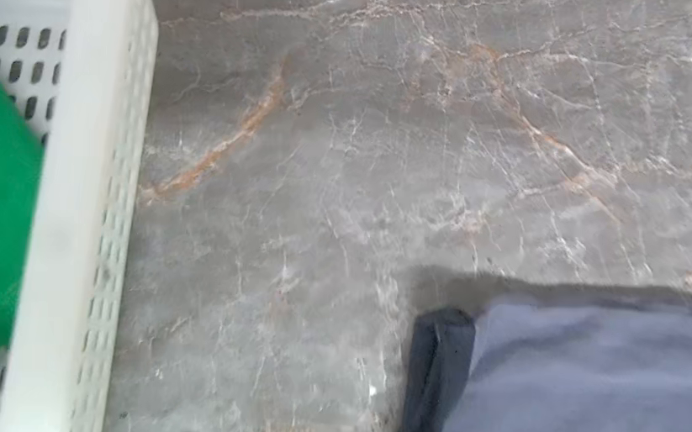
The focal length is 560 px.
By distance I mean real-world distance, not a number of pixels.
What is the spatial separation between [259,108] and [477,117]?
0.104 m

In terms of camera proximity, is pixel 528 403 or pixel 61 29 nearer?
pixel 528 403

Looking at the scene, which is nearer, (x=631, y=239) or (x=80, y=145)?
(x=80, y=145)

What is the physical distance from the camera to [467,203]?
25.9 centimetres

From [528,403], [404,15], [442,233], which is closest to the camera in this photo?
[528,403]

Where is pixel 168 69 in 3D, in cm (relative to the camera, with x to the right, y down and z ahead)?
(-8.0, -6.5, 29.1)

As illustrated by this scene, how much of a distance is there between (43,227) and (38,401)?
0.043 meters

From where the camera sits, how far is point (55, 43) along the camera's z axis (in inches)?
11.64

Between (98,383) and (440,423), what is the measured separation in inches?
5.43

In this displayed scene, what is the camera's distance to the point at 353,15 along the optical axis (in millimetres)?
287

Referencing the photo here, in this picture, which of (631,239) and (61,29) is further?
(61,29)

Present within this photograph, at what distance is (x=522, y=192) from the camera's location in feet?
0.841

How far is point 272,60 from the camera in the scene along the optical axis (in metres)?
0.287

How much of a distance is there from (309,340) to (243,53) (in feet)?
0.438

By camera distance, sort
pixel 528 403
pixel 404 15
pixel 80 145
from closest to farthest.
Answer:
pixel 80 145
pixel 528 403
pixel 404 15

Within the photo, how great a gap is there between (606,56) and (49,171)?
23.8cm

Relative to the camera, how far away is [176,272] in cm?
26.9

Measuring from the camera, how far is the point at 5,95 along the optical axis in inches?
11.15

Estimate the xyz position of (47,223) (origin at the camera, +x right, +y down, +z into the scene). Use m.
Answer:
(-0.078, 0.002, 0.169)

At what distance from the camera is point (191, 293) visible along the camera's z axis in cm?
26.6

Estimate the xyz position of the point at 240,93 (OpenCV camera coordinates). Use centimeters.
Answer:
(-4.7, -5.4, 28.5)

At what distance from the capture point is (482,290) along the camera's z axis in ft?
0.815

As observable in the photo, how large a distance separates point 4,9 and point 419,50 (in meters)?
0.196
